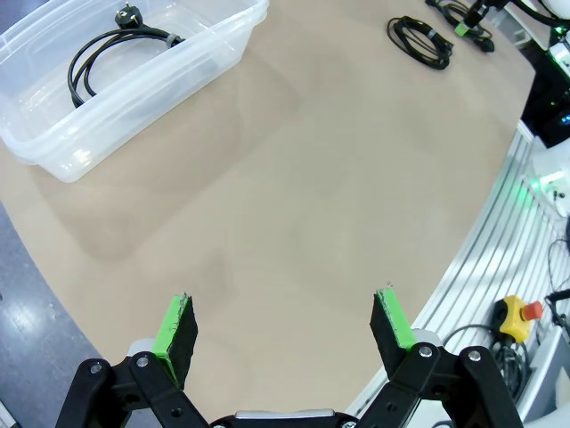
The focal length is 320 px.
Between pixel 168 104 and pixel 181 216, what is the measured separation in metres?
0.138

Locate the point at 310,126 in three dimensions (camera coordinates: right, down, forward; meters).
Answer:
(0.034, -0.121, 0.409)

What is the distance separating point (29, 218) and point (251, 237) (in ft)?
0.864

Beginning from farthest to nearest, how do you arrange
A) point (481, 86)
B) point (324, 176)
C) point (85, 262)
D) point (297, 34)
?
1. point (481, 86)
2. point (297, 34)
3. point (324, 176)
4. point (85, 262)

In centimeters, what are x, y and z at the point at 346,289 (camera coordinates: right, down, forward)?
(7.1, 7.9, 35.3)

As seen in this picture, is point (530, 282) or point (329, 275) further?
point (530, 282)

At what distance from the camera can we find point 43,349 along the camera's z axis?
917 mm

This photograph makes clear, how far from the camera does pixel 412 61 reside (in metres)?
0.514

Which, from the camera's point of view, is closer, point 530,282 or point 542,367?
point 542,367

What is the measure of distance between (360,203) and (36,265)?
389 millimetres

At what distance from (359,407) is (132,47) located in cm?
65.3

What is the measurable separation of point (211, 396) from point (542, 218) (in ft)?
3.005

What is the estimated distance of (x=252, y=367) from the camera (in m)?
0.304

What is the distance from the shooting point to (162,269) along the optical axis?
31.3cm

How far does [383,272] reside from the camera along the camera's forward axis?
37.0 cm

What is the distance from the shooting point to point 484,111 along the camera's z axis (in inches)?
20.78

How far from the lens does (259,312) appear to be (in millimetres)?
323

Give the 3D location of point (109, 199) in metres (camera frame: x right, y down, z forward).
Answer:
(-0.192, -0.022, 0.320)

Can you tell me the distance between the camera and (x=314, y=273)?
1.148ft

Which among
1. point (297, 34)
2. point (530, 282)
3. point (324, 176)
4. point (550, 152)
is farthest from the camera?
point (550, 152)

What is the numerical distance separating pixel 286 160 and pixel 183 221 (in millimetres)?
141

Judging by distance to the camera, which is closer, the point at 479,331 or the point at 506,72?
the point at 479,331

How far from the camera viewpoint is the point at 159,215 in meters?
0.329
